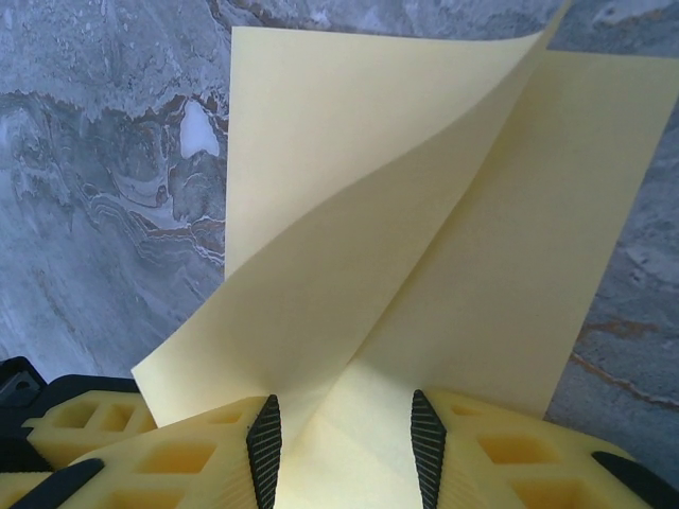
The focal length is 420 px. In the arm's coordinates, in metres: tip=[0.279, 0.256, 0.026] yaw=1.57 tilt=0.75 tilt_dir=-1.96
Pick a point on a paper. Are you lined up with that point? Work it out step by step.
Paper: pixel (352, 304)
Going straight down, the gripper lands at: (376, 391)
Error right in the image ≈ -0.006 m
Error up in the image ≈ 0.021 m
Image right, in the arm's axes = (cos(yaw), sin(yaw)) = (cos(1.57), sin(1.57)) = (0.001, 1.000)
Image up, in the arm's axes = (-sin(yaw), cos(yaw)) = (-1.000, 0.001)
Move = error right × image right + error up × image up = -0.006 × (0.001, 1.000) + 0.021 × (-1.000, 0.001) = (-0.021, -0.006) m
Target = tip + move = (0.279, 0.256) + (-0.021, -0.006) = (0.258, 0.250) m
Length of the move = √((-0.021)² + (-0.006)²) = 0.022 m
Lined up (within 0.02 m)? 0.022 ≥ 0.02, so no
